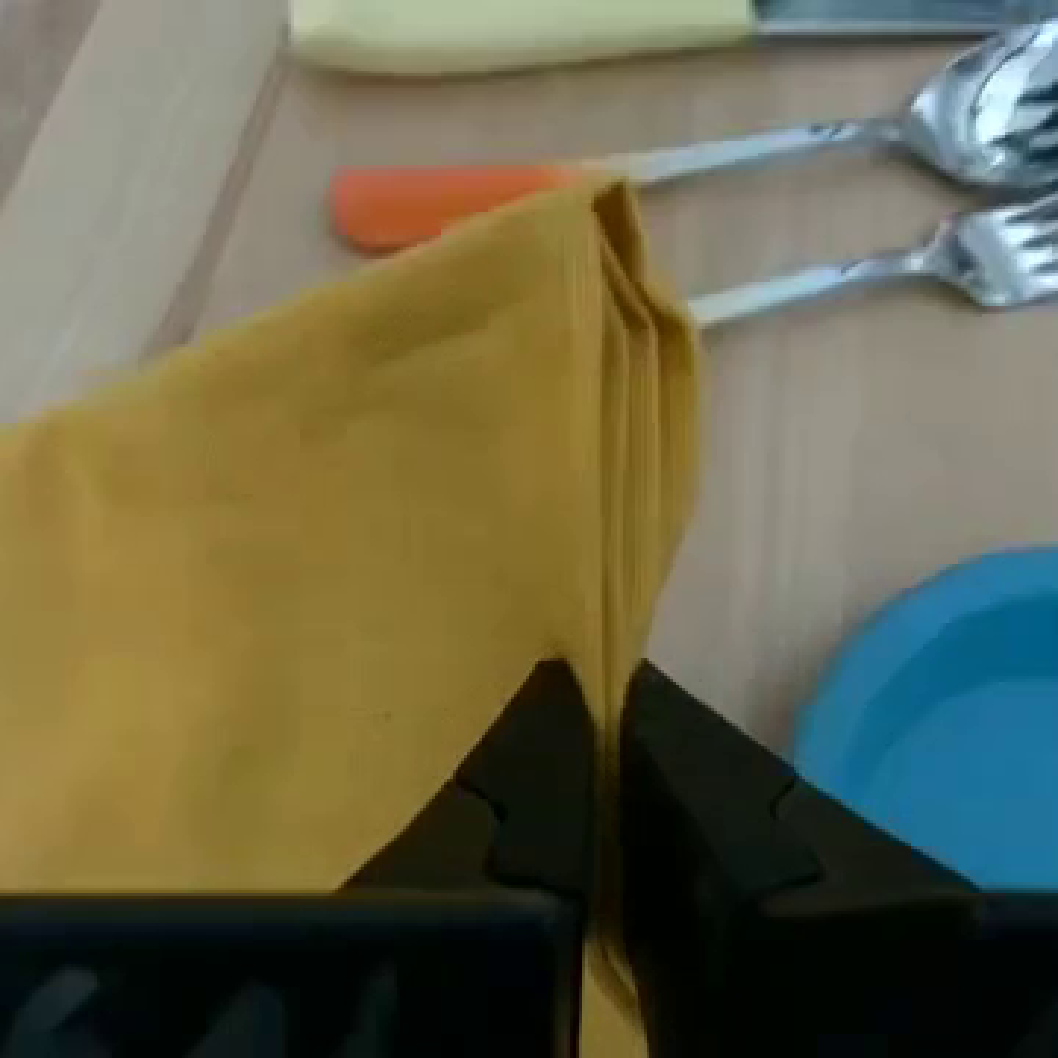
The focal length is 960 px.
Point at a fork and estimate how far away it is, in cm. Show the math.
Pixel: (1021, 251)
Opposite edges: (966, 215), (999, 307)
Span in the image = sqrt((999 - 966)^2 + (307 - 215)^2) = 98 px
True span: about 2.2 cm
Distance from the camera = focal length * true span / span in the image = 960 * 2.2 / 98 = 21.6 cm
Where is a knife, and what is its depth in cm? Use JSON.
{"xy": [471, 45], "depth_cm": 21.0}
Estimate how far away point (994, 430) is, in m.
0.200
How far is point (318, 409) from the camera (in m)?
0.165
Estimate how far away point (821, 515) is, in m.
0.190
